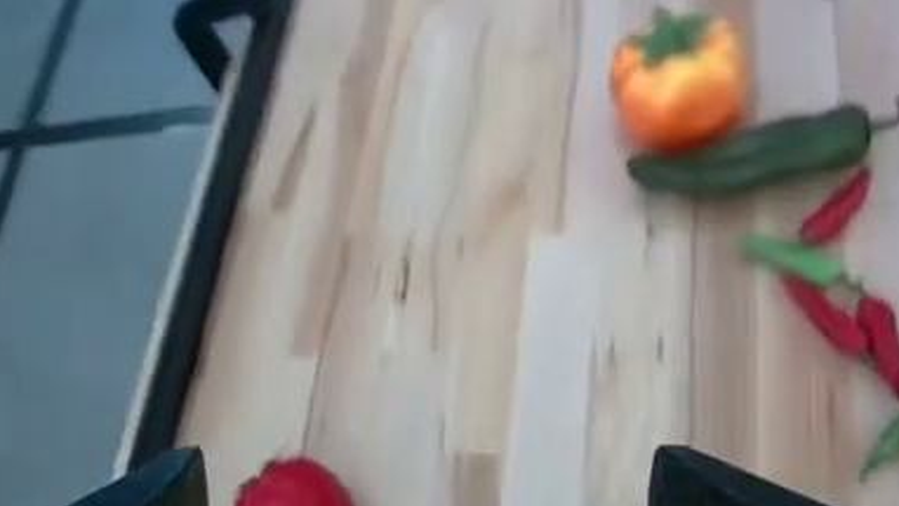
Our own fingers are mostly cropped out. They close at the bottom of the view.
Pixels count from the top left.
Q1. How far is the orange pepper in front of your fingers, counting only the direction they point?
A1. Roughly 36.3 cm

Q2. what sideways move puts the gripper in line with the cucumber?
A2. 21.9 cm to the right

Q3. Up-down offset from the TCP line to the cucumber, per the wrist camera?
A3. 1.8 cm up

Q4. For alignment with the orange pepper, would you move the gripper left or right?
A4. Right

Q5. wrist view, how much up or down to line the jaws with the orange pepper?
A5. 5.8 cm up

